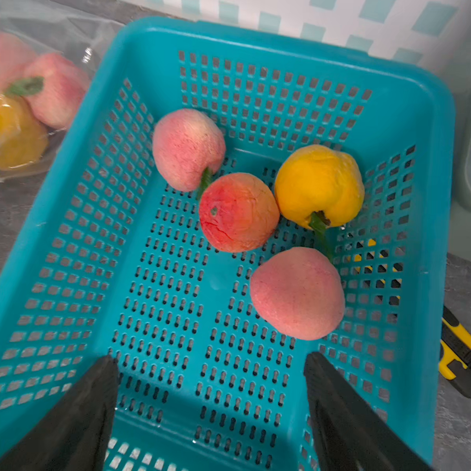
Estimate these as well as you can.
Of the two objects the yellow fruit seen at (319, 186) and the peach, the farther one from the fingertips is the yellow fruit.
The answer for where the teal basket seen at (245, 37) is vertically in the image relative to the yellow fruit seen at (319, 186) is up.
As seen in the photo, from the teal basket seen at (245, 37) the gripper is off to the left.
